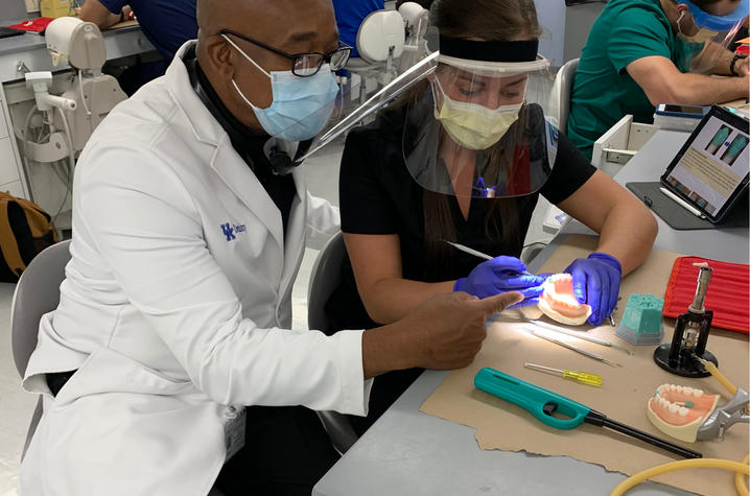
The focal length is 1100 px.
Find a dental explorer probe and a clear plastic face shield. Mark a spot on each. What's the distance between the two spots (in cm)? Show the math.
Dental explorer probe: at (579, 335), depth ~ 144.2 cm
Clear plastic face shield: at (481, 123), depth ~ 153.2 cm
Gap across the image ~ 31.1 cm
Depth gap = 153.2 - 144.2 = 9.0 cm
Distance = sqrt(gap across the image**2 + depth gap**2) = sqrt(31.1**2 + 9.0**2) = 32.4 cm
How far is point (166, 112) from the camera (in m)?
1.485
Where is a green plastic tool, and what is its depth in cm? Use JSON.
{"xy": [562, 407], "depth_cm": 128.7}
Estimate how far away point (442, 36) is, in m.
1.511
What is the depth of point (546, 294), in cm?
149.1
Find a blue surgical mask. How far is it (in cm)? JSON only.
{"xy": [295, 101], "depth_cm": 151.3}
